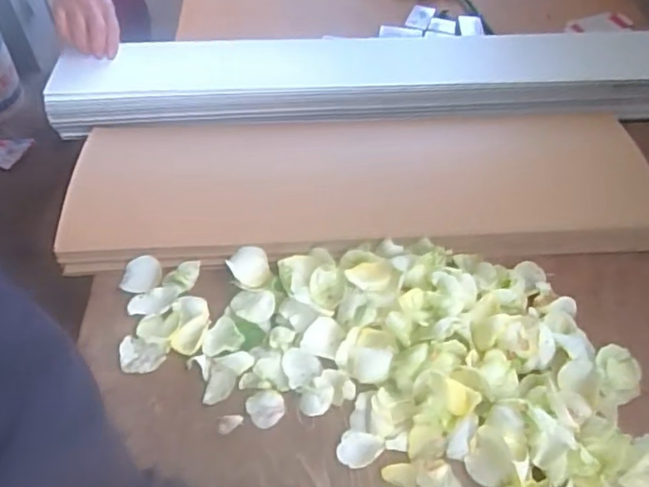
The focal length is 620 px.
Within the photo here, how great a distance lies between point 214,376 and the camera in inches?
24.33

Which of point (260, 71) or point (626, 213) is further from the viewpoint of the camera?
point (260, 71)

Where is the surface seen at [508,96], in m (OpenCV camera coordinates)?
(0.255, -0.203, 0.846)

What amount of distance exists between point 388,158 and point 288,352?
0.954 ft

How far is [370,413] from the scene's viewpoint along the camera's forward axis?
0.595 metres

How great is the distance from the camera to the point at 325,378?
61.9 centimetres

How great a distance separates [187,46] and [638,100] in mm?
640

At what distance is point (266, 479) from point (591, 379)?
318 millimetres

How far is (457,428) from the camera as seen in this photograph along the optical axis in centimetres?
58.0

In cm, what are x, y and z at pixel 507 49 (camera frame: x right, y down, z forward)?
(26.7, -28.2, 88.3)

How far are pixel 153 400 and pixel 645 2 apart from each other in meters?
1.056

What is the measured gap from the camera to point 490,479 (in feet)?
1.834

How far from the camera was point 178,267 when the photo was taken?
69.8cm

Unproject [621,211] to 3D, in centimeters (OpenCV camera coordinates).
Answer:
(34.2, -3.8, 70.9)

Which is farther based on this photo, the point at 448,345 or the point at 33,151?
the point at 33,151

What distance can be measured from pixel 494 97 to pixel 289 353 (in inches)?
18.25

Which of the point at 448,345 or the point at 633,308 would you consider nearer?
the point at 448,345

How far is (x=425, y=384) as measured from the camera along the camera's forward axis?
59.7 cm

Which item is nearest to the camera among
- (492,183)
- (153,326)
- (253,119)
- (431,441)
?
(431,441)

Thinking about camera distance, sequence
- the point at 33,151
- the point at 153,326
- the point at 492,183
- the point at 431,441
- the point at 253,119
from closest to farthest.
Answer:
1. the point at 431,441
2. the point at 153,326
3. the point at 492,183
4. the point at 253,119
5. the point at 33,151

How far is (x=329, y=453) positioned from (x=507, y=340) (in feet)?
0.662

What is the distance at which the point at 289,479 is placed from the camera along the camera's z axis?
572 millimetres

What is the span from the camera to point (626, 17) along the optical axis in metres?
1.054
